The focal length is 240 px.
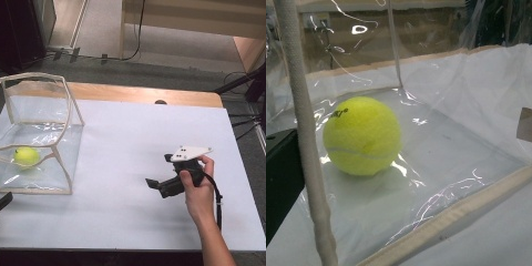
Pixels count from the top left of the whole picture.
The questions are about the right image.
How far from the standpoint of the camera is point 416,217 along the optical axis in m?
0.18

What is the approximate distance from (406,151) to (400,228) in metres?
0.09

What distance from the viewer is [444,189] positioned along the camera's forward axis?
20.9 cm

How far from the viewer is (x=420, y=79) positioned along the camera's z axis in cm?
44.7

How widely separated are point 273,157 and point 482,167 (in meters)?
0.20

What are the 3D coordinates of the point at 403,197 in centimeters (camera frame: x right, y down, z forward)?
(0.4, 5.4, 20.1)

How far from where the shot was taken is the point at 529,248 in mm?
162

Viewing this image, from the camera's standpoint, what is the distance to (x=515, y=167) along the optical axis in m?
0.24

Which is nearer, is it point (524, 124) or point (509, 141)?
point (524, 124)

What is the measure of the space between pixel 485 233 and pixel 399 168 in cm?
9.2

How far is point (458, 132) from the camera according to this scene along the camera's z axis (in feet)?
0.95

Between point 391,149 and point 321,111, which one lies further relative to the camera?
point 321,111

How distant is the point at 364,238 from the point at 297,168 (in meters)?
0.11

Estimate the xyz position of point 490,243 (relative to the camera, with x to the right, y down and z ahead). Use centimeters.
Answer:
(6.3, 7.6, 16.5)

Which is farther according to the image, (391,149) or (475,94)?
(475,94)

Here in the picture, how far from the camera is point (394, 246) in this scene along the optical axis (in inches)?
6.35

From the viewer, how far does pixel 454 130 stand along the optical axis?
29.3 centimetres
